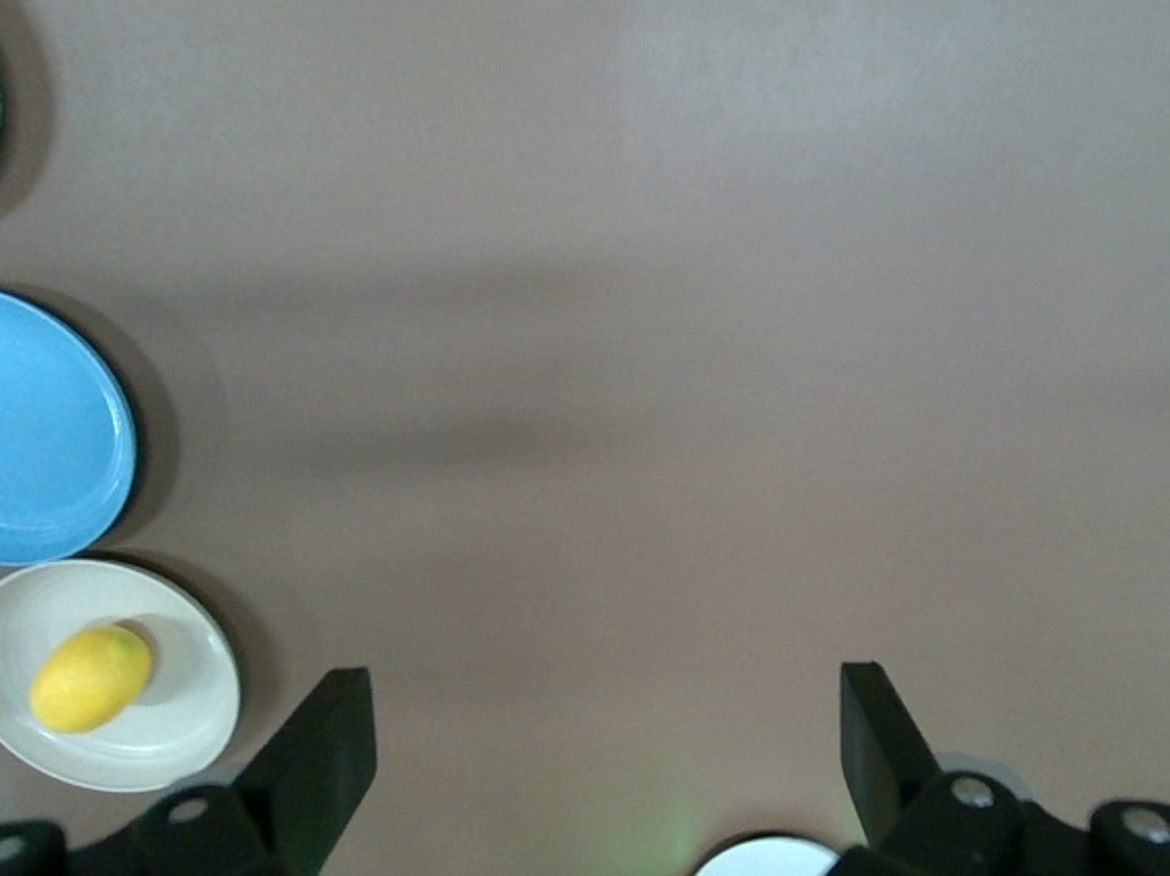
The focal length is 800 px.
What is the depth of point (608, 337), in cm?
52.5
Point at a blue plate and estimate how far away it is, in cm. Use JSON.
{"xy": [66, 419], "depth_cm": 53.0}
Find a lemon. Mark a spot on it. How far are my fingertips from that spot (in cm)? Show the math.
Where the fingertips would meet: at (609, 675), depth ≈ 16.4 cm
Lemon: at (93, 675), depth ≈ 53.0 cm
Ahead = object depth − fingertip depth = 53.0 − 16.4 = 36.6 cm
Right of the fingertips ≈ -37.2 cm
Down from the fingertips ≈ 13.5 cm
Distance = √(ahead² + right² + down²) = √(36.6² + (-37.2)² + 13.5²) = 53.9 cm
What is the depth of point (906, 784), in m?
0.113
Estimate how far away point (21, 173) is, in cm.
50.0
